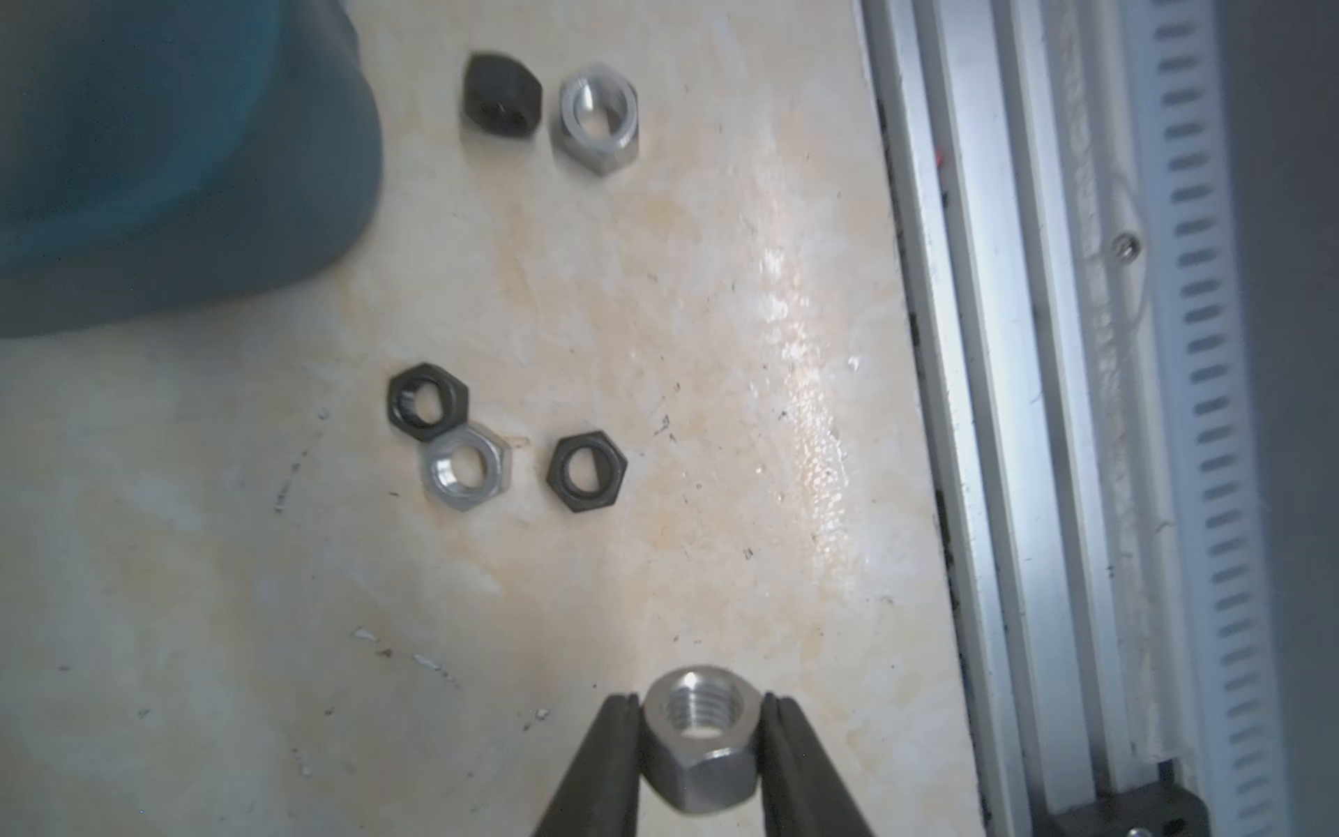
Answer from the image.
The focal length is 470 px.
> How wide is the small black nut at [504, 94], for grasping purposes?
22 mm
